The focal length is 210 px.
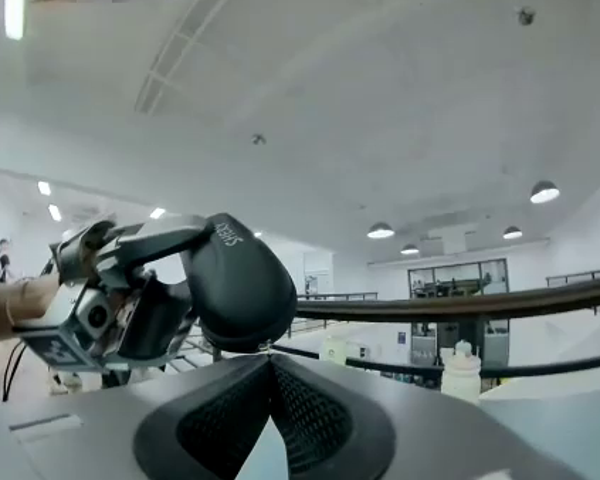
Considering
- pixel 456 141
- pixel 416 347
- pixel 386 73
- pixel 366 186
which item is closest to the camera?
pixel 386 73

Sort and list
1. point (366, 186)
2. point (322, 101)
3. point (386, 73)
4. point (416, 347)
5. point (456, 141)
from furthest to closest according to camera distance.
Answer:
point (416, 347)
point (366, 186)
point (456, 141)
point (322, 101)
point (386, 73)

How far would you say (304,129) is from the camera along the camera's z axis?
10.973ft

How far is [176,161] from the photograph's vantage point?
2864 mm

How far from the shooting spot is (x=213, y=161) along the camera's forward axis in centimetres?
326.4

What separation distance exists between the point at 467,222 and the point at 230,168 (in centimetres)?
619.1

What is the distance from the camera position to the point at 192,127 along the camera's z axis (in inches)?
115.71

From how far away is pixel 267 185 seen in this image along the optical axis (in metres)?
4.03

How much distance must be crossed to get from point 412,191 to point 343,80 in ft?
10.90

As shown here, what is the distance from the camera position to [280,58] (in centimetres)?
217.1

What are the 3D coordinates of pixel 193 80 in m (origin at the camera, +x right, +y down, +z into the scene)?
(-1.318, -2.112, 2.224)

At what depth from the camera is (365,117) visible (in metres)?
3.10

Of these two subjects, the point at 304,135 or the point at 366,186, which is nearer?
the point at 304,135

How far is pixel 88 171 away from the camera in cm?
199.0

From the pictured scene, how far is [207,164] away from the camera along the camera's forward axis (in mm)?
3204

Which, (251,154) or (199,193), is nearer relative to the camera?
(199,193)

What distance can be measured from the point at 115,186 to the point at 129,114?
1104 millimetres

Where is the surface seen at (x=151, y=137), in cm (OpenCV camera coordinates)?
(-214.6, -155.7, 254.6)

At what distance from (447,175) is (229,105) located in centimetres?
454.6

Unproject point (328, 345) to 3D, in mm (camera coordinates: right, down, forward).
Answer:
(70, 244, 469)

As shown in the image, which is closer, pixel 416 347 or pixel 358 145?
pixel 358 145

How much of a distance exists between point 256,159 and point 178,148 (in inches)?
55.50

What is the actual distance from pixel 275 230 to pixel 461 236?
5.08 meters
